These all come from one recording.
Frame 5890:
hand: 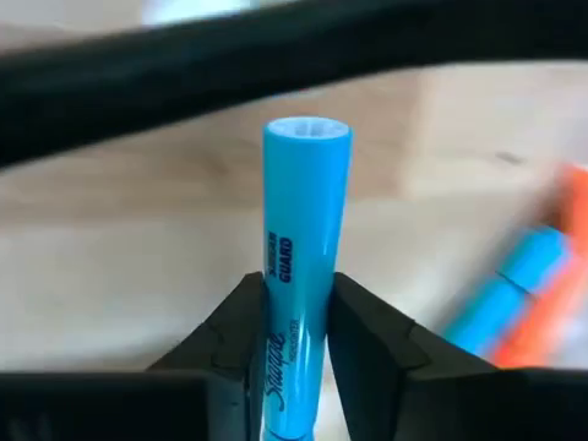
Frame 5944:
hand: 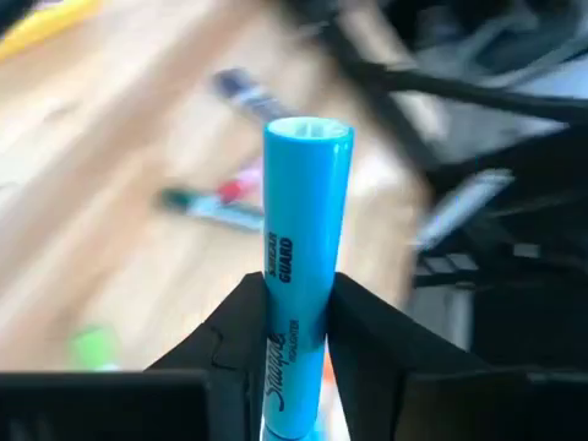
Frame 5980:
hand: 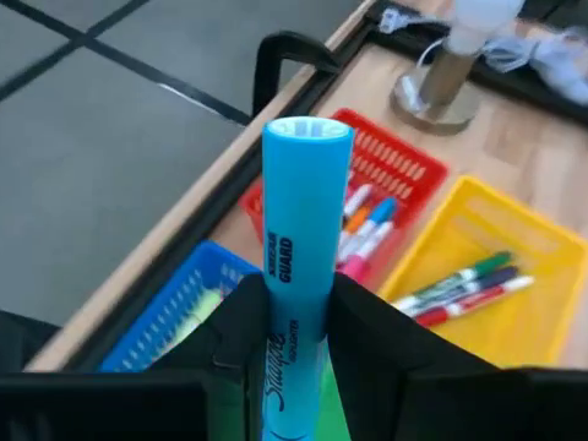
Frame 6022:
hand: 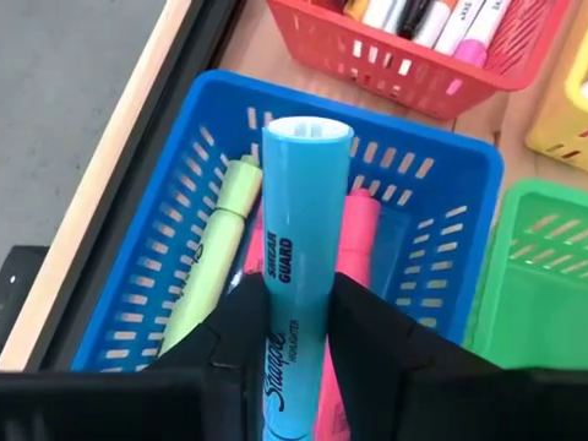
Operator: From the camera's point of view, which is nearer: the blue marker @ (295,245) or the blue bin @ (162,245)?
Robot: The blue marker.
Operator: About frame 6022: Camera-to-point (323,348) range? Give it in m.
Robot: About 0.10 meters.
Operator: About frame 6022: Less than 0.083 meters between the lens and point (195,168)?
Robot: No.
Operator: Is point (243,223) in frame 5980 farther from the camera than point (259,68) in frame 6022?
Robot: Yes.
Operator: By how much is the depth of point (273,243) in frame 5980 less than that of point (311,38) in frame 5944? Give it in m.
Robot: 0.44 meters.
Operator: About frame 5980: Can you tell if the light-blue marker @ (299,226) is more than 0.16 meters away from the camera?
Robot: No.
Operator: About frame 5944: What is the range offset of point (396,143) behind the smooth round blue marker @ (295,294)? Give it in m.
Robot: About 0.52 meters.
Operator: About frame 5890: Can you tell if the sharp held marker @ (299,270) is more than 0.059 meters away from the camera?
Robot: Yes.
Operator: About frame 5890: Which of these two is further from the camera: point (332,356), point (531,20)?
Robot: Point (531,20).
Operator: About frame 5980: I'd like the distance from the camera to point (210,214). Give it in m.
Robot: About 0.34 meters.
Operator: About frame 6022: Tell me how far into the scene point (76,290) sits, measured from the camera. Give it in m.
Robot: About 0.17 meters.
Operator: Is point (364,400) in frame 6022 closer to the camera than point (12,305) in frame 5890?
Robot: Yes.
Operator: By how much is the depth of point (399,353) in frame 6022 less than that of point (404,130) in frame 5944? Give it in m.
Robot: 0.54 meters.
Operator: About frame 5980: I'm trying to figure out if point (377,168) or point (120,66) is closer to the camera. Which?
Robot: Point (377,168).
